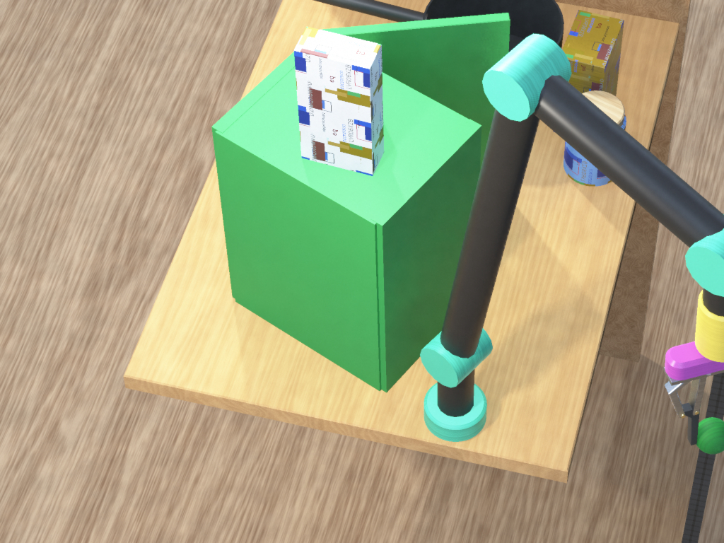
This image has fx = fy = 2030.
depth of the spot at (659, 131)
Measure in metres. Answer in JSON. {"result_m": 3.21}
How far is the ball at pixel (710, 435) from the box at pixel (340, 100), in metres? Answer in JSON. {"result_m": 0.56}
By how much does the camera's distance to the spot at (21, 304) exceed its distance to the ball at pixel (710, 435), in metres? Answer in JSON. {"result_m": 1.63}
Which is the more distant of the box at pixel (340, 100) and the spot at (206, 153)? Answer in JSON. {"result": "spot at (206, 153)"}
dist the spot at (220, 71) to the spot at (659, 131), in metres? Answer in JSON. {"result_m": 1.24}
